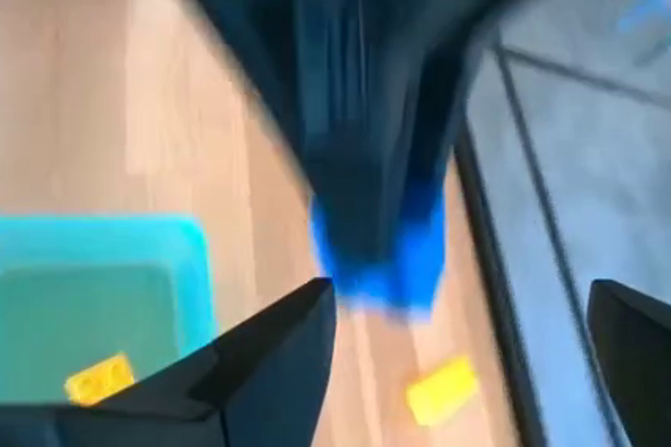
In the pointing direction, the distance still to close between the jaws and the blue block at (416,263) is 2.9 cm.
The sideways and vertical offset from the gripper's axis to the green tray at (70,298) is 23.0 cm to the left and 10.5 cm down.
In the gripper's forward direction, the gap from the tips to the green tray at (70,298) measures 19.8 cm.
